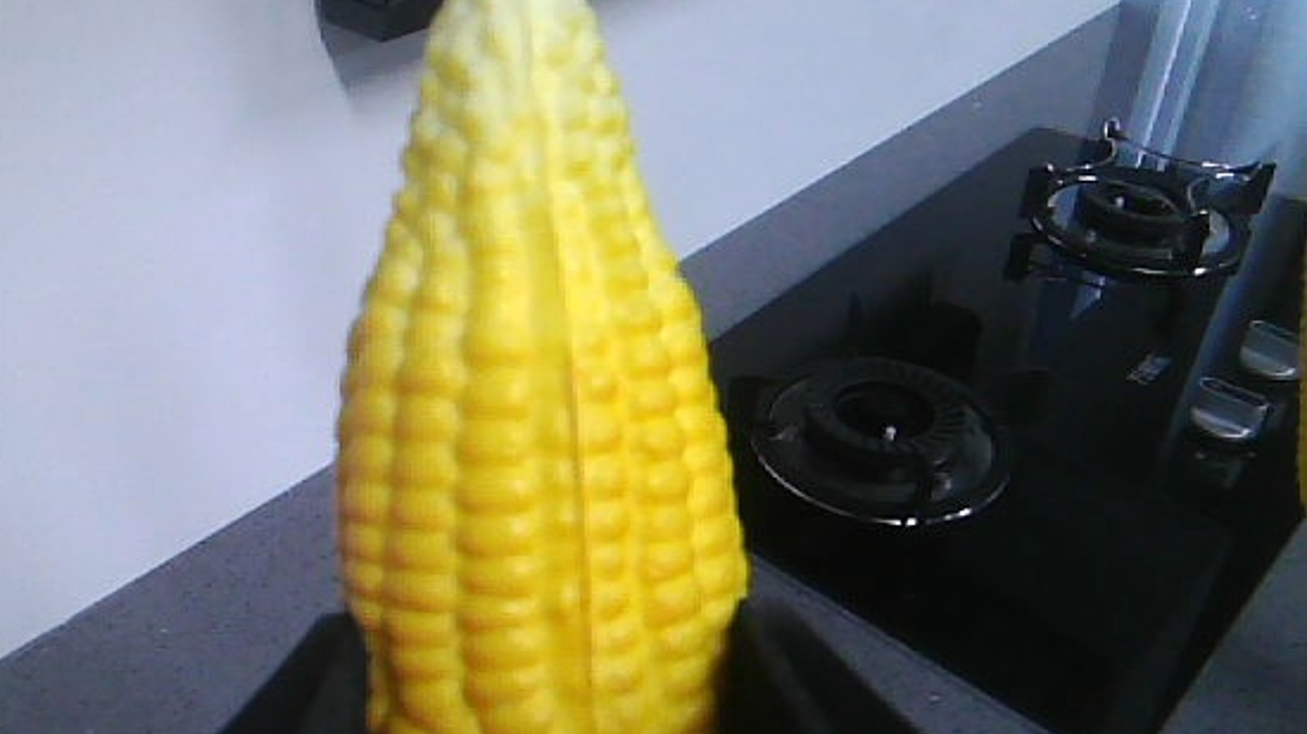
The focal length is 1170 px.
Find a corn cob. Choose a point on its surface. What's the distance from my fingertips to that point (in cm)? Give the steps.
Where the fingertips would meet: pixel (546, 684), depth: about 12.0 cm
Corn cob: pixel (542, 559), depth: about 10.1 cm
Forward = object depth - fingertip depth = 10.1 - 12.0 = -1.9 cm
Right of the fingertips: about 0.0 cm
Down from the fingertips: about -1.6 cm
Distance = sqrt(forward^2 + right^2 + down^2) = sqrt((-1.9)^2 + 0.0^2 + (-1.6)^2) = 2.5 cm
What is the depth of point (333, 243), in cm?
67.5
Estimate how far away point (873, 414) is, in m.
0.739
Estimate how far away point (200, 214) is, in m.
0.606
